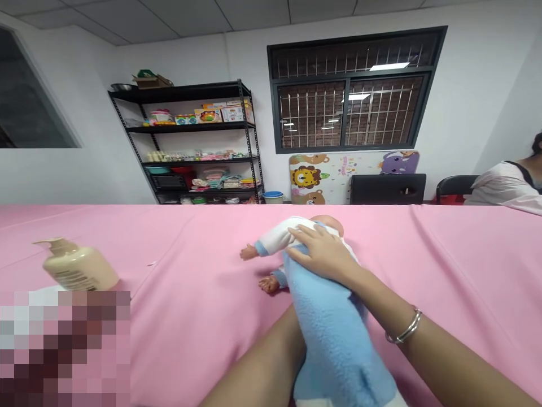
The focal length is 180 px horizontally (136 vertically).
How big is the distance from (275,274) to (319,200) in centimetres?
209.0

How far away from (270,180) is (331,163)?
2.765ft

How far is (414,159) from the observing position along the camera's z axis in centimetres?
220.0

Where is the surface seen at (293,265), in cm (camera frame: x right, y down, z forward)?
(3.5, 12.9, 27.9)

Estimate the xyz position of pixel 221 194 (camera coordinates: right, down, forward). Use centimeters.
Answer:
(-66.4, -15.9, 252.7)

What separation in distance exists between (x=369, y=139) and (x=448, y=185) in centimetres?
158.2

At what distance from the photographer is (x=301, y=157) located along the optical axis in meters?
2.182

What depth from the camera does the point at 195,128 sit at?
2.090 metres

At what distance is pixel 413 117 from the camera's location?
1.961 meters

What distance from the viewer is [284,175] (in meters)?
2.287

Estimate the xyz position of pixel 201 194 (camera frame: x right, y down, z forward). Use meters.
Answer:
(-1.001, -0.175, 2.731)

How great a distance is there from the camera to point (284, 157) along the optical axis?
2224 millimetres

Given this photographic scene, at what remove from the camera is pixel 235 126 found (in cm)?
201.0

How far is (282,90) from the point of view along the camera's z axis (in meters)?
2.002

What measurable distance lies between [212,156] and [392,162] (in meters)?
2.267

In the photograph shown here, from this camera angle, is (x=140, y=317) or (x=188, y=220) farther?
(x=188, y=220)

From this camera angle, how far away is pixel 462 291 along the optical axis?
1.044 ft

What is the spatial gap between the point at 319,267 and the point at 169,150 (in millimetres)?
2868

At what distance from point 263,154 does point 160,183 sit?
5.151 ft
